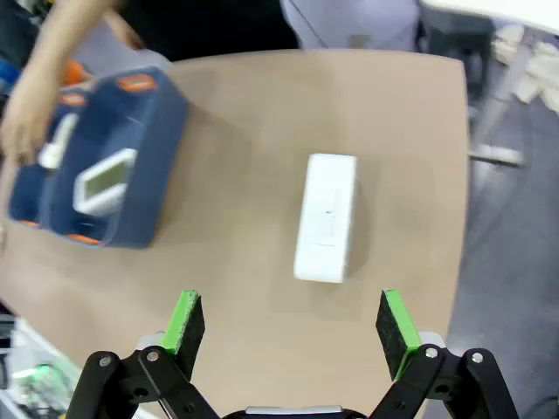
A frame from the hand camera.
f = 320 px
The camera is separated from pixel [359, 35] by 53.7 in.
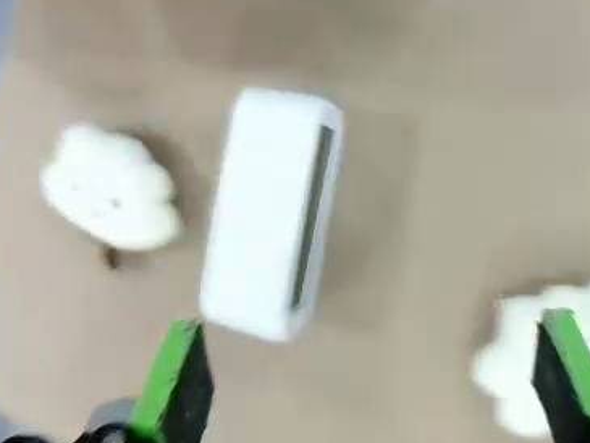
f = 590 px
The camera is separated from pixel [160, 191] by 14.7 in.
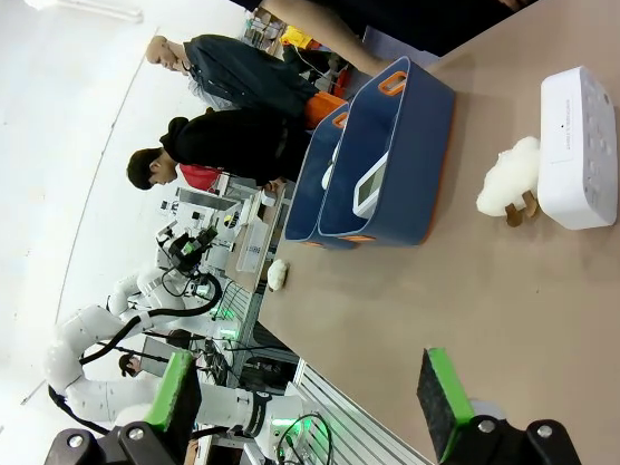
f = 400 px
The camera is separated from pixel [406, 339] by 20.4 in.
